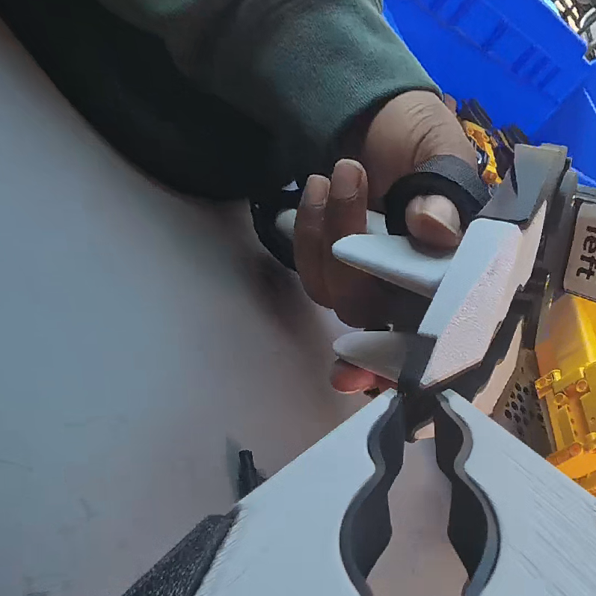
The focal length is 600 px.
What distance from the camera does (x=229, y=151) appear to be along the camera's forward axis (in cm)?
32.0

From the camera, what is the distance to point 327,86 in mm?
287

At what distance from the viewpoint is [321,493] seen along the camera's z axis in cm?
9.6

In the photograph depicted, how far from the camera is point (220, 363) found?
0.26m

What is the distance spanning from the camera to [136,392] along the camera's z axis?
22.5 centimetres

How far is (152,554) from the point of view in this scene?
0.19 meters

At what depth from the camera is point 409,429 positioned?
14.3 cm
